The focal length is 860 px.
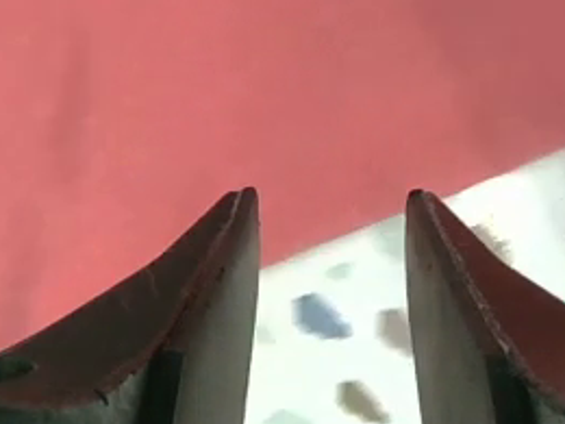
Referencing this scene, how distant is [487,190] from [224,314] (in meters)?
0.138

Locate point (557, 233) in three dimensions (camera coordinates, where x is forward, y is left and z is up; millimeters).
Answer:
(229, -74, -6)

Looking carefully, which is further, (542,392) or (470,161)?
(470,161)

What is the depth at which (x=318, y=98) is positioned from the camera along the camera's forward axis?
0.232 metres

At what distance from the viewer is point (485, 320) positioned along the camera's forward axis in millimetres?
89

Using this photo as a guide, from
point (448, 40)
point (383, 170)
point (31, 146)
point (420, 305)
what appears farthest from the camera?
point (31, 146)

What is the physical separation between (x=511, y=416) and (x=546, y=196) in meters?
0.173

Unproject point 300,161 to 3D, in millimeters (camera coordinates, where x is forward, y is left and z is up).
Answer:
(243, -5, 14)

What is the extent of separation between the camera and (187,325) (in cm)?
9.0

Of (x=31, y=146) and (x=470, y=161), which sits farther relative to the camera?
(x=31, y=146)

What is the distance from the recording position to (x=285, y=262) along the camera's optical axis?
0.852ft

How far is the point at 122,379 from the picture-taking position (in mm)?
72

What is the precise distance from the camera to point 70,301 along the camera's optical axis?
0.961 feet

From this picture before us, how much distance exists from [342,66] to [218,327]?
0.443ft

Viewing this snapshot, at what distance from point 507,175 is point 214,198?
86 millimetres

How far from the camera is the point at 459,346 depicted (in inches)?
3.40

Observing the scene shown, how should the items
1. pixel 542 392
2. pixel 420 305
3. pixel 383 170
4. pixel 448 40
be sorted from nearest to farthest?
1. pixel 542 392
2. pixel 420 305
3. pixel 448 40
4. pixel 383 170

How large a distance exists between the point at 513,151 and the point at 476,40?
3.2cm

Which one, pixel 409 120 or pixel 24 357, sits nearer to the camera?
pixel 24 357

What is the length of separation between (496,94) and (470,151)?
18 mm

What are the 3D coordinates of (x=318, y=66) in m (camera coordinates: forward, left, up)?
(0.228, -0.010, 0.039)

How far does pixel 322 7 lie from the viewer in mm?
220

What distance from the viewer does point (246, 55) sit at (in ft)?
0.764
